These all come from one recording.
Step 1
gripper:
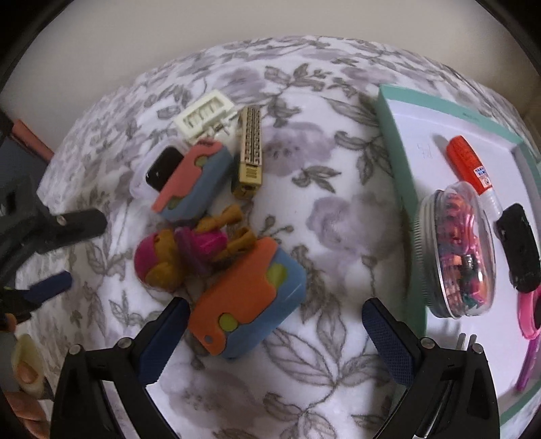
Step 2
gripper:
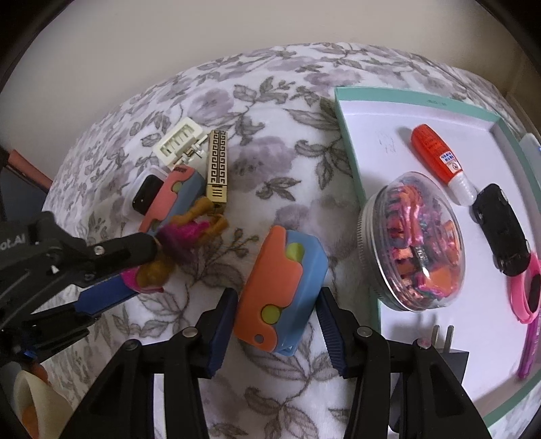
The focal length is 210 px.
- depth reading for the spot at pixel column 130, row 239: 98 mm
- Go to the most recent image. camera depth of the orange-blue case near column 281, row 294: 109 mm
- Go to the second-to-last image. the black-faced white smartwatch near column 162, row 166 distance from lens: 139 mm
